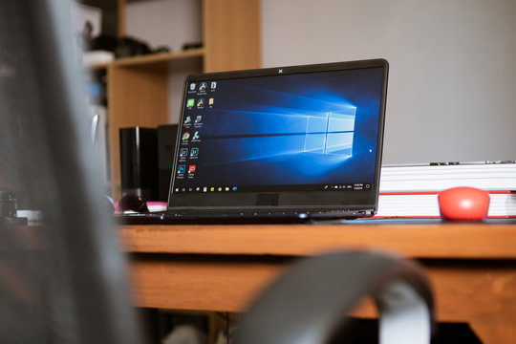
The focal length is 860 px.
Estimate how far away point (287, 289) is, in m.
0.765
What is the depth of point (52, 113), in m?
0.729
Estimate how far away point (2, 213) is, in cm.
77.3
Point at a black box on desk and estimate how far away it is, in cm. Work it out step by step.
Pixel: (165, 158)
Edges: (162, 201), (168, 124)
Size in the image = √((168 - 162)² + (201 - 124)²) = 77 px
Actual size ≈ 15.2 cm
Depth = focal length × actual size / size in the image = 860 × 15.2 / 77 = 169.8 cm
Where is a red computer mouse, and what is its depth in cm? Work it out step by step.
Pixel: (463, 204)
Edges: (439, 204), (488, 204)
Size in the image = 488 - 439 = 49 px
Actual size ≈ 6.8 cm
Depth = focal length × actual size / size in the image = 860 × 6.8 / 49 = 119.3 cm
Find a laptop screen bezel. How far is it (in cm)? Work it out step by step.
Pixel: (285, 197)
Edges: (168, 193), (382, 124)
Size in the image = √((382 - 168)² + (193 - 124)²) = 225 px
Actual size ≈ 35.7 cm
Depth = focal length × actual size / size in the image = 860 × 35.7 / 225 = 136.5 cm
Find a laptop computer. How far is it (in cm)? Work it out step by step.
Pixel: (278, 145)
Edges: (123, 218), (383, 115)
Size in the image = √((383 - 123)² + (218 - 115)²) = 280 px
Actual size ≈ 45.2 cm
Depth = focal length × actual size / size in the image = 860 × 45.2 / 280 = 138.8 cm
